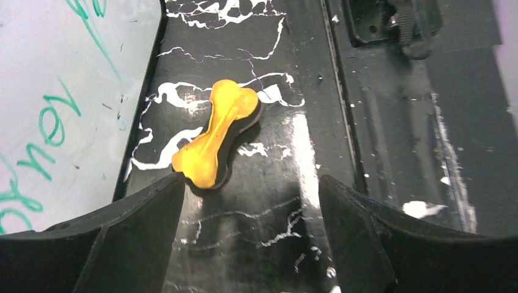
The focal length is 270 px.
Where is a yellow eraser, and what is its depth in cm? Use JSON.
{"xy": [234, 100], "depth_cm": 17.5}
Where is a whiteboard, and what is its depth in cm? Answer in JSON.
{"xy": [76, 43], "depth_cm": 13.9}
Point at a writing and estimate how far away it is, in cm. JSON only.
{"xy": [15, 195], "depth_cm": 12.5}
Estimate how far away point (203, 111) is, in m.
0.199
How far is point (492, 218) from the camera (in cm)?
18.7
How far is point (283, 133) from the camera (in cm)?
19.7
